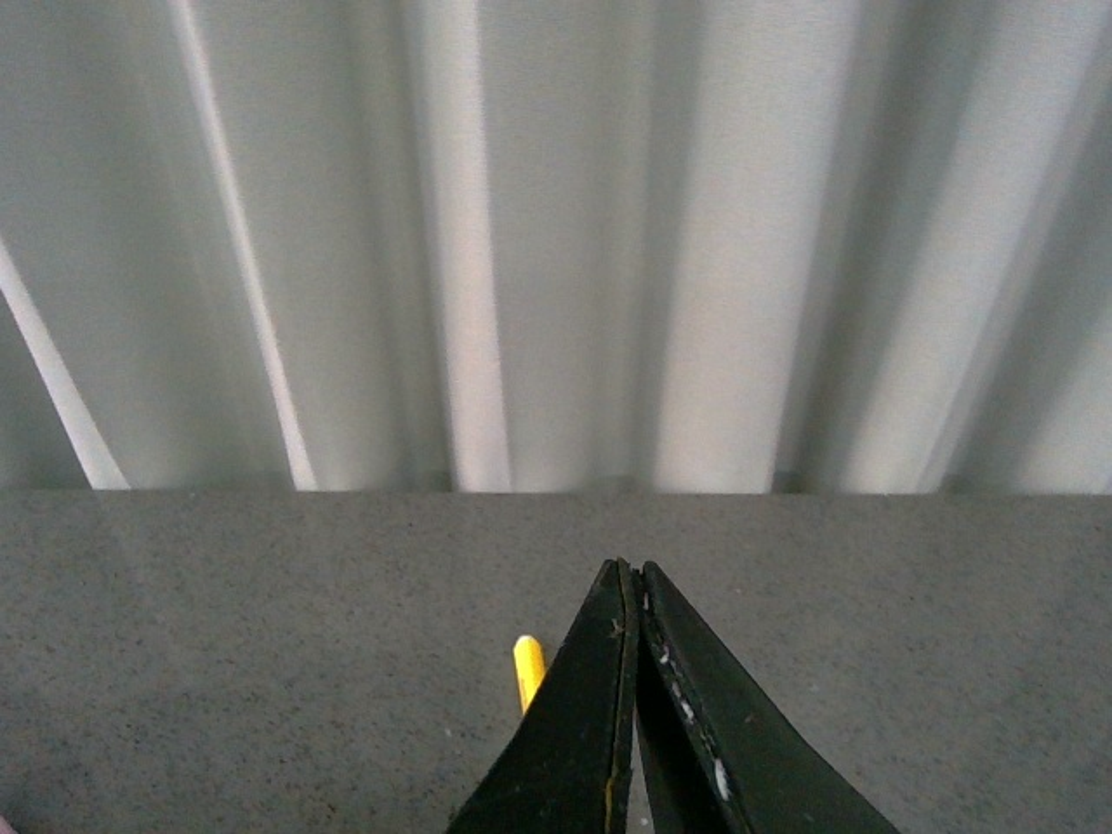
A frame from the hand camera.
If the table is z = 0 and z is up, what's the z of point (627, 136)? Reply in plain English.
Point (627, 136) is 26.7cm above the table.
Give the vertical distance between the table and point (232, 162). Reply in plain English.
Point (232, 162) is 26.2cm above the table.
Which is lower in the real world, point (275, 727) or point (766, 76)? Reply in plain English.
Of point (275, 727) and point (766, 76), point (275, 727) is lower.
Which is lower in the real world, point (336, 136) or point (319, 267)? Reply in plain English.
The one that's lower is point (319, 267).
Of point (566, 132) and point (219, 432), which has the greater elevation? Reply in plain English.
Of point (566, 132) and point (219, 432), point (566, 132) is higher.
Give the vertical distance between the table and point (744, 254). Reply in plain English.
Point (744, 254) is 20.2cm above the table.
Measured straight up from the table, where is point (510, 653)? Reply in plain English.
Relative to the table, the height of point (510, 653) is 0.0cm.
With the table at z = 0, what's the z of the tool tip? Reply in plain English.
The fingertips are 27.0cm off the table.
